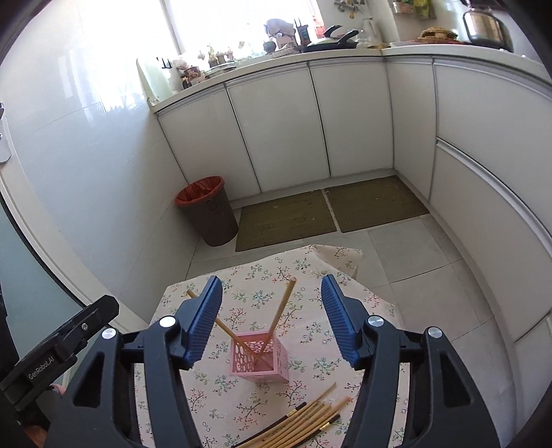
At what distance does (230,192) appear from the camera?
1.209m

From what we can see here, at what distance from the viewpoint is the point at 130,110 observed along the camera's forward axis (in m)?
0.680

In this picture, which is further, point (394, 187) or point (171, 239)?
point (394, 187)

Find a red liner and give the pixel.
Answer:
(202, 189)

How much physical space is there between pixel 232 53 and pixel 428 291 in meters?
1.780

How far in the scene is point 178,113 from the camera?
0.889 metres

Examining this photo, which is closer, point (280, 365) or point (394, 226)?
point (280, 365)

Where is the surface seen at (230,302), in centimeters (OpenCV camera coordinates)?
(-10.0, 18.0, 48.6)

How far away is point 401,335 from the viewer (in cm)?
6.9

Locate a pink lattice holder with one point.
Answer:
(259, 358)

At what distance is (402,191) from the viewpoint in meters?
1.018

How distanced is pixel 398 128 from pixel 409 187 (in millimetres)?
345

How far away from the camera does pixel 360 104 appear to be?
860 mm

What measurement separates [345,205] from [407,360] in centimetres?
106.8

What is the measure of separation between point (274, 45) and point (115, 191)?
1.362 metres

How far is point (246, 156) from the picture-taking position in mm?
1062

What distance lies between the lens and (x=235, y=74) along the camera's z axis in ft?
2.540

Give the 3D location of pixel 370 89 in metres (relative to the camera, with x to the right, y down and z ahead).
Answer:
(0.483, -0.683, 0.801)

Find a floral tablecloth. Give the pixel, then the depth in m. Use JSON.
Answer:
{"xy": [311, 330], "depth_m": 0.387}

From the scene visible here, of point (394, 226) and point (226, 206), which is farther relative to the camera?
point (226, 206)
